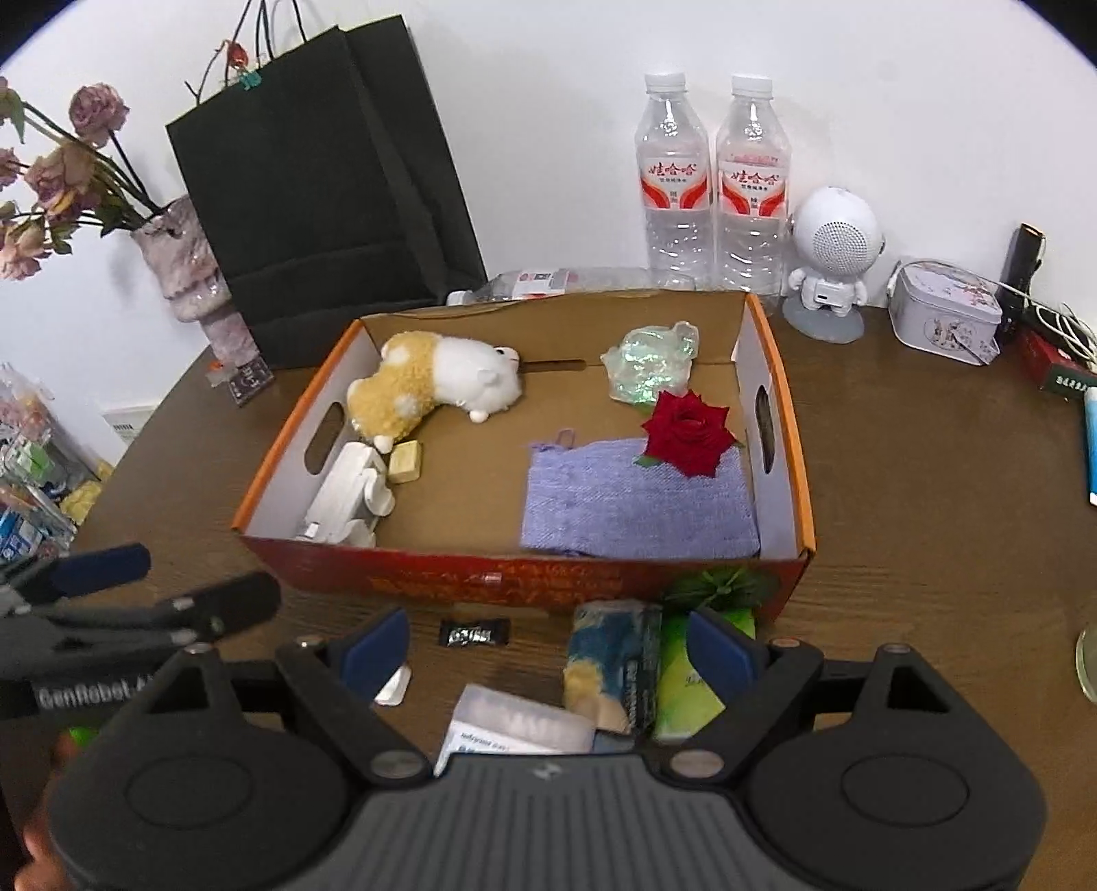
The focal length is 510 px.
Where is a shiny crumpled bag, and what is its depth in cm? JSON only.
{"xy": [648, 371], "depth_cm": 33.4}
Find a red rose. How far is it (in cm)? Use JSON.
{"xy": [690, 432], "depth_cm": 30.5}
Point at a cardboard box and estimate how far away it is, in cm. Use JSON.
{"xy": [799, 480], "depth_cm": 22.5}
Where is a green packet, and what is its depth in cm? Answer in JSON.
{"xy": [679, 679], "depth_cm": 22.5}
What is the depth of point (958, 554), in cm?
25.3
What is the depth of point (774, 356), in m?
0.285
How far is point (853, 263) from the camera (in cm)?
33.4
